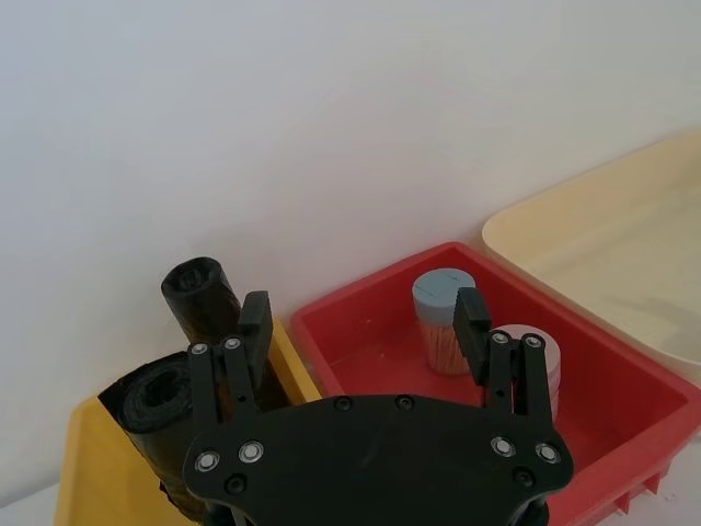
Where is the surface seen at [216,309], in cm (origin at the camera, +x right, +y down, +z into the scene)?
(-8.6, 3.0, 27.9)

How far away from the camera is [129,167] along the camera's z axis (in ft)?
0.98

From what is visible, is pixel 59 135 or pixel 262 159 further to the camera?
pixel 262 159

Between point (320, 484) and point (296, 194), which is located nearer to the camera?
point (320, 484)

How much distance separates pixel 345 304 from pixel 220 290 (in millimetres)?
145

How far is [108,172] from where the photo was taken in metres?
0.30

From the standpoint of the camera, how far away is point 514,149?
42.8cm

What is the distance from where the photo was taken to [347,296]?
0.40 meters

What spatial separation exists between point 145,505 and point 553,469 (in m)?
0.34

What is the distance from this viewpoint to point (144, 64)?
27.7cm

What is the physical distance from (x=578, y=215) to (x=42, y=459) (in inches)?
23.16

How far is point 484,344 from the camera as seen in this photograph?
153 millimetres

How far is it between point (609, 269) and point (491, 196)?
15.3 centimetres

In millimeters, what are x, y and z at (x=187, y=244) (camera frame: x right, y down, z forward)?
(-128, -15, 341)

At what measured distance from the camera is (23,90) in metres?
0.26

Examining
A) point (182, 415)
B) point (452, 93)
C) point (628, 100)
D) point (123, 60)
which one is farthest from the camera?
point (628, 100)

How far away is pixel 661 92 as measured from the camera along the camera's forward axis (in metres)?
0.47

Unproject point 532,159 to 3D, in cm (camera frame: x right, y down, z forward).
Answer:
(18.9, -10.8, 44.3)

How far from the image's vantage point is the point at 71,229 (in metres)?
0.31

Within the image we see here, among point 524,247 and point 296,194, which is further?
point 524,247

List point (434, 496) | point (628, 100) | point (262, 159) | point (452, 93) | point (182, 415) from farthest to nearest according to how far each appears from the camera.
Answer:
1. point (628, 100)
2. point (452, 93)
3. point (262, 159)
4. point (182, 415)
5. point (434, 496)

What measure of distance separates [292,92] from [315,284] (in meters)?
0.17
